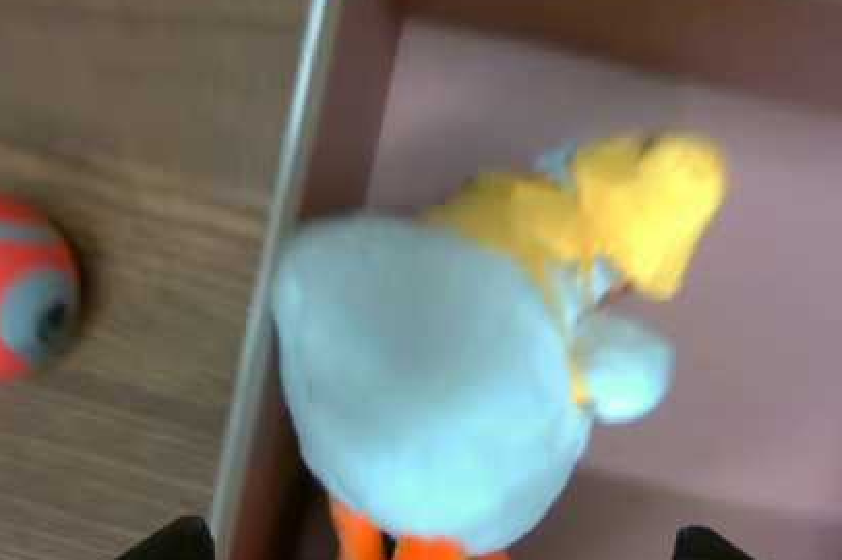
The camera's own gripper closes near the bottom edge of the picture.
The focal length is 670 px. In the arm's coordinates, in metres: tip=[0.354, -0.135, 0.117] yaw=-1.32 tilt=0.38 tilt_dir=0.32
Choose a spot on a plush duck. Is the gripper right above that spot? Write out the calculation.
Plush duck: at (460, 360)
Where the gripper would land: (446, 472)
Offset right in the image ~ 0.003 m
Offset up in the image ~ 0.022 m
Image right, in the arm's axes = (cos(yaw), sin(yaw)) = (cos(-1.32), sin(-1.32)) = (0.248, -0.969)
Image up, in the arm's axes = (-sin(yaw), cos(yaw)) = (0.969, 0.248)
Move = offset right * image right + offset up * image up = 0.003 * (0.248, -0.969) + 0.022 * (0.969, 0.248) = (0.022, 0.003) m
Goal = tip + move = (0.354, -0.135) + (0.022, 0.003) = (0.376, -0.132) m
Distance to move = sqrt(0.022**2 + 0.003**2) = 0.022 m
Lined up (within 0.02 m)? 0.022 >= 0.02, so no
